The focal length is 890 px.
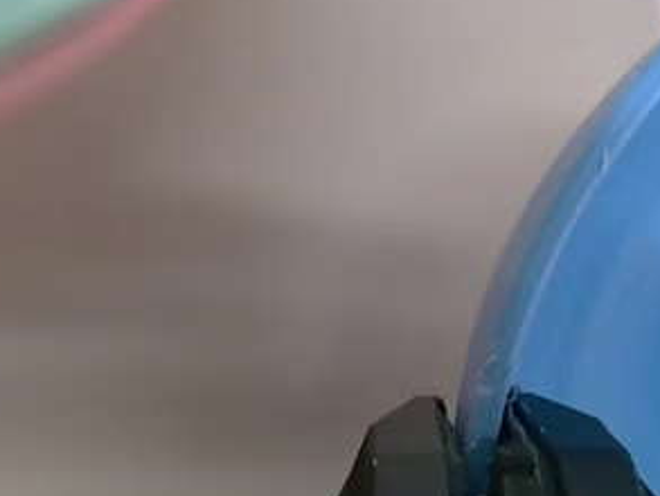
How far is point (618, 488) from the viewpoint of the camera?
0.232ft

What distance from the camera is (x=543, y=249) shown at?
8.0cm

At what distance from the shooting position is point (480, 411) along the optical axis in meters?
0.082

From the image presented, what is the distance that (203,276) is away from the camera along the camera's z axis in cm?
12.9
